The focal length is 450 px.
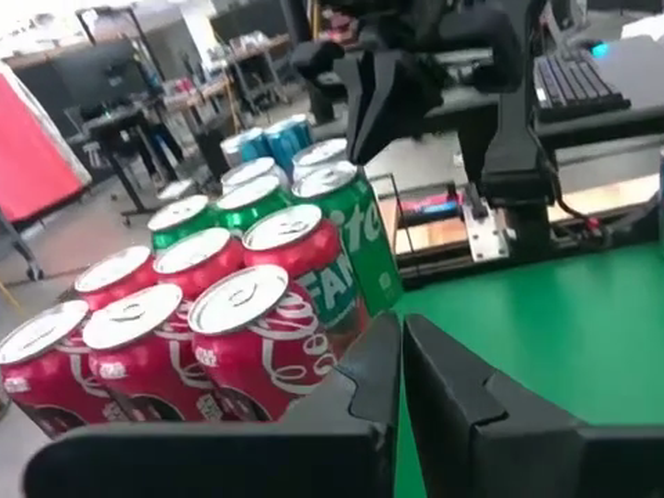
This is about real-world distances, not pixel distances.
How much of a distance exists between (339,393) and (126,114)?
3.980m

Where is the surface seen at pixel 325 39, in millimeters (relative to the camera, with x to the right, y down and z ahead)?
(-5, -169, 361)

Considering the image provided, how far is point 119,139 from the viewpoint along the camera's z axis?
12.008 ft

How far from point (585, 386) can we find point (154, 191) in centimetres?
438.5

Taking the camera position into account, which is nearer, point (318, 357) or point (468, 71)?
point (318, 357)

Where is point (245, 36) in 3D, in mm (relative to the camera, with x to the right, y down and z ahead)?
(-939, -2324, 4964)

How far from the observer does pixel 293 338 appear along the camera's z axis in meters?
0.214

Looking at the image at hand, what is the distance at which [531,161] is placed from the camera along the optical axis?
53.0 centimetres

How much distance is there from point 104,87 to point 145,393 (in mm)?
3934

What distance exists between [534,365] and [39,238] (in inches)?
212.36

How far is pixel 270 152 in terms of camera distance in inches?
19.77

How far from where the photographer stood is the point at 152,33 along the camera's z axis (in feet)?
15.455

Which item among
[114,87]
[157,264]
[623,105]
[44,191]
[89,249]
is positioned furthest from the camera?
[44,191]

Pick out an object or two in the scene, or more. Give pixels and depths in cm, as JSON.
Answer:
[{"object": "cans", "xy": [245, 332], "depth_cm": 20.7}]

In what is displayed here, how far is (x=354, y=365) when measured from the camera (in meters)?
0.075

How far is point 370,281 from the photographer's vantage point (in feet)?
1.175

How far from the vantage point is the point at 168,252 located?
12.41 inches

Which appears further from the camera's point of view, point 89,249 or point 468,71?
point 89,249
